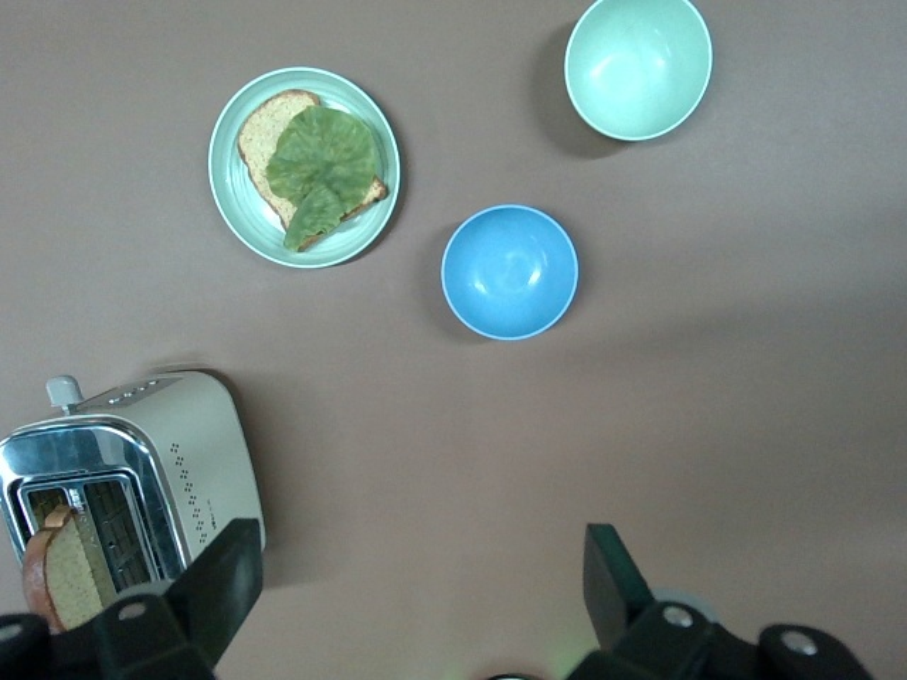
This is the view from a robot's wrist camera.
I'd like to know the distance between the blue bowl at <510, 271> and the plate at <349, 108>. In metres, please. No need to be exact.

roughly 0.24 m

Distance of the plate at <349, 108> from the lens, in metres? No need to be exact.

I'd estimate 0.56 m.

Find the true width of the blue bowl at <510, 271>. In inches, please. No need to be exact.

Around 5 in, I'd say.

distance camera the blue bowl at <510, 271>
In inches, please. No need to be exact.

It's about 23 in away.

